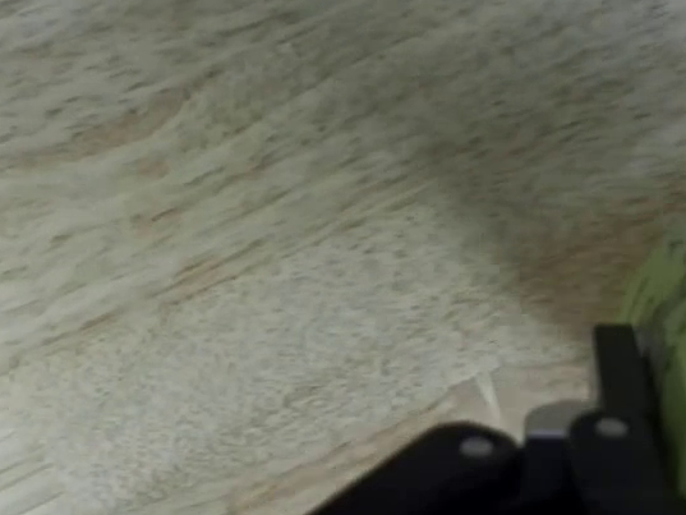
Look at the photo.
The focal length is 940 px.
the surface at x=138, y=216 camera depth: 0.27 meters
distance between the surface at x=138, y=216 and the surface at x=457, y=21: 0.10 meters
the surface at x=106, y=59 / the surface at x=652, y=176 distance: 0.15 meters
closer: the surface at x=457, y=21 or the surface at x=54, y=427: The surface at x=457, y=21
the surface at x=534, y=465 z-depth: 0.12 meters
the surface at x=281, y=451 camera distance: 0.27 meters
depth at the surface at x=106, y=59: 0.26 meters
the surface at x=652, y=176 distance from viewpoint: 0.24 meters
